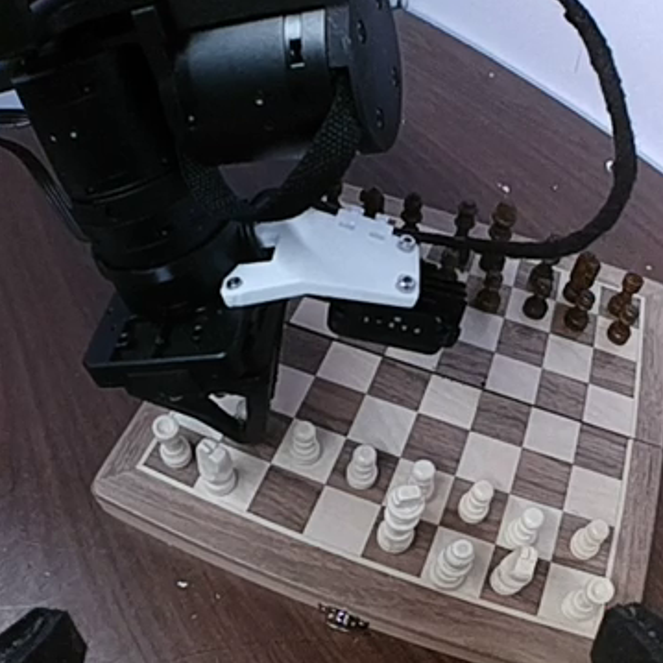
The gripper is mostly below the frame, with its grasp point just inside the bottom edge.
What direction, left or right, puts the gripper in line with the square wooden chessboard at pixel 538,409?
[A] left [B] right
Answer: [B] right
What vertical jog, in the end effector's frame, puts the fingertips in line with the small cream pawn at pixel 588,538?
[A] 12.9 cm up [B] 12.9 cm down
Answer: [B] 12.9 cm down
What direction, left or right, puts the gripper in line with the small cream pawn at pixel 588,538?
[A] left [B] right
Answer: [B] right
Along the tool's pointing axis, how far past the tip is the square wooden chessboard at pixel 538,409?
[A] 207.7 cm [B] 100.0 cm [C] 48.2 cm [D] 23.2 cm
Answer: [D] 23.2 cm
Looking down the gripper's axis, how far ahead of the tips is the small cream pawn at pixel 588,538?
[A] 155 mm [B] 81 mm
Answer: [A] 155 mm
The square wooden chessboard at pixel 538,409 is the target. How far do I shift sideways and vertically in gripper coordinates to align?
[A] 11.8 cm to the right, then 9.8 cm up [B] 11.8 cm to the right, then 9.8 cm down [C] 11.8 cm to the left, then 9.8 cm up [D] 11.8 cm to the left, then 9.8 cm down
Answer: [B] 11.8 cm to the right, then 9.8 cm down
